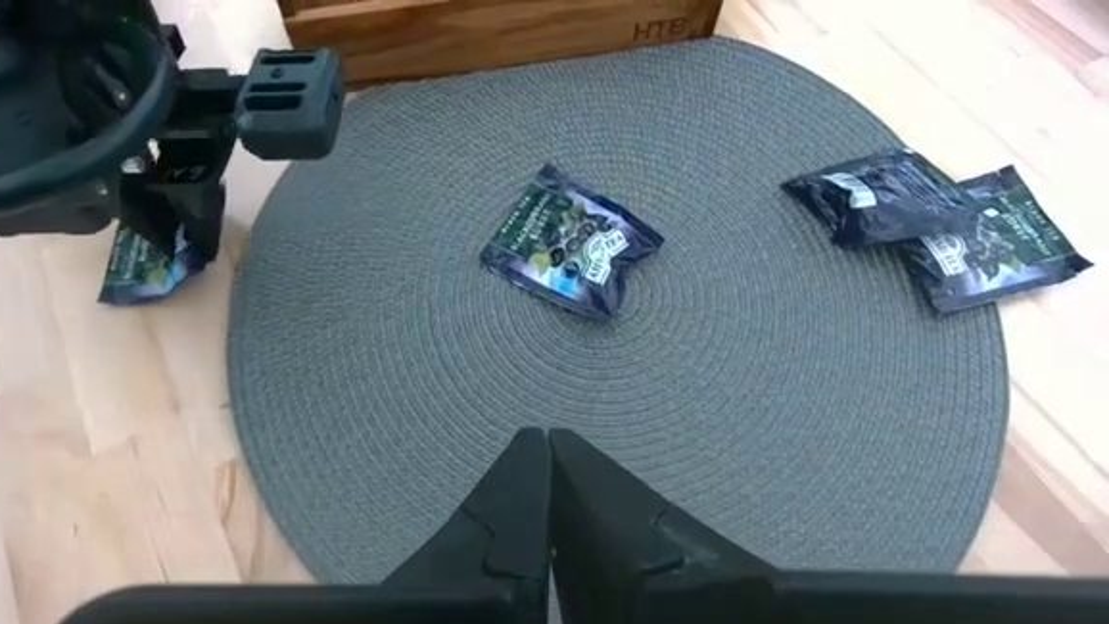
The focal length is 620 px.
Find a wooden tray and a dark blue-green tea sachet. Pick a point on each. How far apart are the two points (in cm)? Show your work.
Wooden tray: at (403, 39), depth: about 34.3 cm
Dark blue-green tea sachet: at (1008, 256), depth: about 29.2 cm
Difference across the image: about 32.1 cm
Depth difference = 34.3 - 29.2 = 5.1 cm
Total distance = sqrt(difference across the image^2 + depth difference^2) = sqrt(32.1^2 + 5.1^2) = 32.5 cm
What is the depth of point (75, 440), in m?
0.296
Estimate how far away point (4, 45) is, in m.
0.195
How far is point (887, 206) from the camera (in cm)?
29.5
